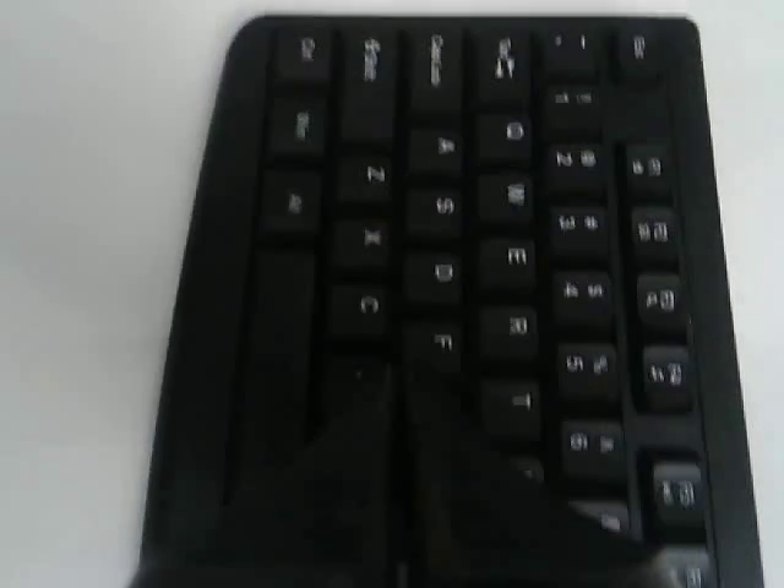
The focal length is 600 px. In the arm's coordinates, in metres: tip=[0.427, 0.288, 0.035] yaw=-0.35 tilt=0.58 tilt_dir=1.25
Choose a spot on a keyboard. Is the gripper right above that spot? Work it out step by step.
Keyboard: pixel (474, 199)
Spot straight below the gripper: (396, 432)
Gap right in the image ≈ 0.019 m
Gap up in the image ≈ 0.060 m
Image right, in the arm's axes = (cos(yaw), sin(yaw)) = (cos(-0.35), sin(-0.35)) = (0.939, -0.343)
Image up, in the arm's axes = (-sin(yaw), cos(yaw)) = (0.343, 0.939)
Move = gap right * image right + gap up * image up = 0.019 * (0.939, -0.343) + 0.060 * (0.343, 0.939) = (0.038, 0.050) m
New position = tip + move = (0.427, 0.288) + (0.038, 0.050) = (0.465, 0.338) m
Length of the move = sqrt(0.038^2 + 0.050^2) = 0.063 m
Lined up (within 0.02 m)? 0.063 >= 0.02, so no
